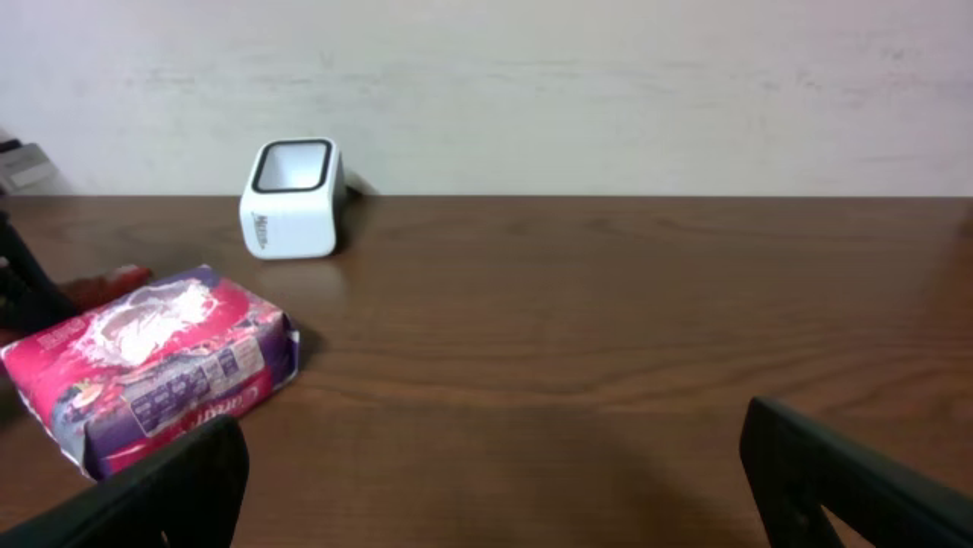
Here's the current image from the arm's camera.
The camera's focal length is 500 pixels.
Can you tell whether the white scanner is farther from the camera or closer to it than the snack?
farther
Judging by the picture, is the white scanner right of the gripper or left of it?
left
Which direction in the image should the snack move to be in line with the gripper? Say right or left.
right
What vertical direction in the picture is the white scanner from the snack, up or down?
up
